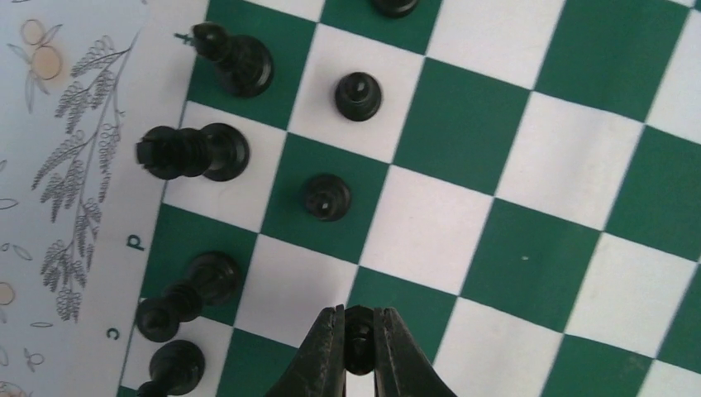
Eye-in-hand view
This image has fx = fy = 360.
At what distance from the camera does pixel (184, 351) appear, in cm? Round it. 13 centimeters
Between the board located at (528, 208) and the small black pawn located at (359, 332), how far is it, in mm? 72 millimeters
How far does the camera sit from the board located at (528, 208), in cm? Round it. 12 centimeters
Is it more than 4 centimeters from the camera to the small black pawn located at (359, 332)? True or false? True
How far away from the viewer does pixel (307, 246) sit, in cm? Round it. 13 centimeters
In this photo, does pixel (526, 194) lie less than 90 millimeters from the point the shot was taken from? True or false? False
